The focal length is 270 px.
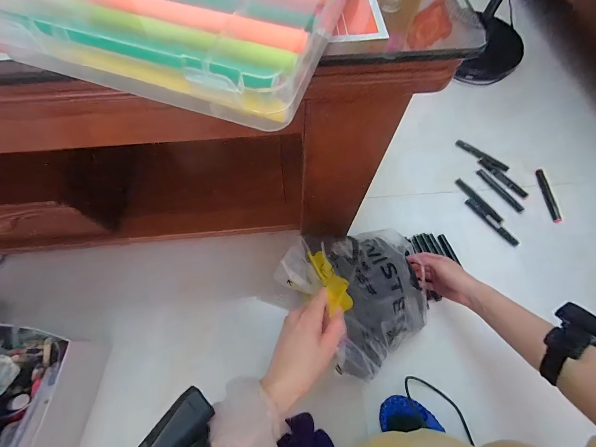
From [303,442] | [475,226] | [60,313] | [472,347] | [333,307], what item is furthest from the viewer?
[475,226]

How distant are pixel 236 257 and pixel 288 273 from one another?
0.367m

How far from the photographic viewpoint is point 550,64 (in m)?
0.855

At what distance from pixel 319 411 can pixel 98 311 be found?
0.509 meters

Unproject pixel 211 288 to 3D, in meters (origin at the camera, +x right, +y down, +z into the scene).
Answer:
(-0.221, 0.164, 0.679)

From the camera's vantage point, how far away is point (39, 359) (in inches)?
16.61

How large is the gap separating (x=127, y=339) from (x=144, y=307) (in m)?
0.070

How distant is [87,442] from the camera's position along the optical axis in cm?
49.6

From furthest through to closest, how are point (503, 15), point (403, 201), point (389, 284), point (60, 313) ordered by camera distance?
point (503, 15)
point (403, 201)
point (60, 313)
point (389, 284)

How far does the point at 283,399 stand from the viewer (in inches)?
10.88

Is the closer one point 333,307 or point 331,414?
point 333,307

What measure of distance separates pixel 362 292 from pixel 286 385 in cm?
17.1

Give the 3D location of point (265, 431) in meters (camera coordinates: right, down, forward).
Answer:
(-0.032, 0.200, 0.256)

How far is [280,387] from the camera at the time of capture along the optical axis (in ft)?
0.920

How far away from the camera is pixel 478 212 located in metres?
0.684

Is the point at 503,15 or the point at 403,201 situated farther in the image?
the point at 503,15

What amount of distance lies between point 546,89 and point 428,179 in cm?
54.7

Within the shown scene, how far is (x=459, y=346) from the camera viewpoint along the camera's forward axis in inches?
22.50

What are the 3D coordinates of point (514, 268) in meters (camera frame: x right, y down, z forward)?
(0.518, 0.106, 0.638)

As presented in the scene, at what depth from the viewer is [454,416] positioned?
1.686ft

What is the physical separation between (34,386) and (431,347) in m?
0.704

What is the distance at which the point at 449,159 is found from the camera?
2.384 ft

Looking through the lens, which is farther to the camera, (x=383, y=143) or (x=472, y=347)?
(x=472, y=347)
